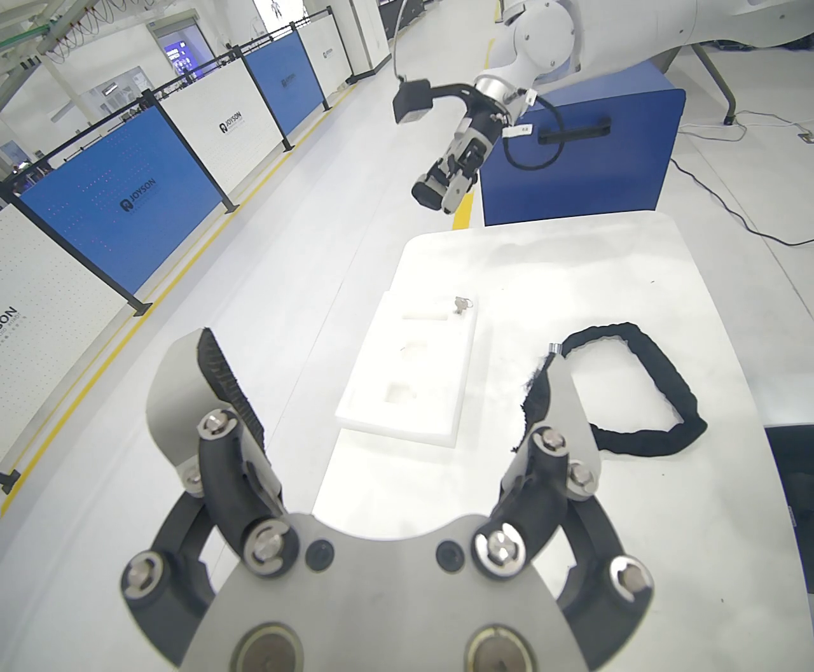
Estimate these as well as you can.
the white foam tray at (408, 374) how wide
Answer:
Just about 20.5 centimeters.
Tell me which of the blue cabinet at (573, 159) and the white foam tray at (408, 374) is more distant from the lens.
Answer:
The blue cabinet, it's more distant.
Give me the range from the camera to the small metal key at (462, 307).
Answer:
Depth: 58.9 centimeters.
